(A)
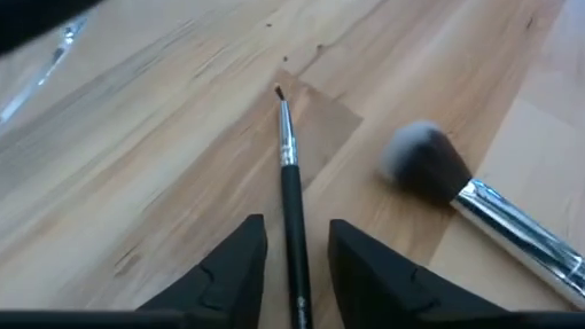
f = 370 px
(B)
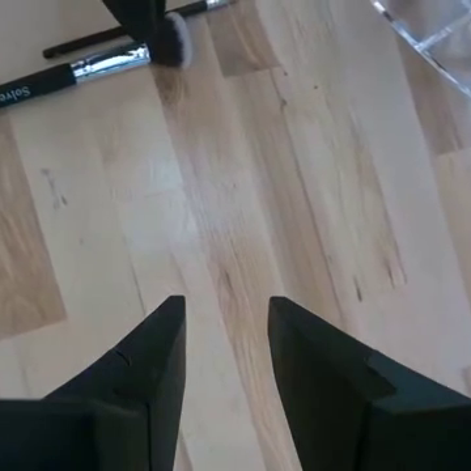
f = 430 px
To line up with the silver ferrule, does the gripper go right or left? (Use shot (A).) Right.
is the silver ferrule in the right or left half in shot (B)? Left.
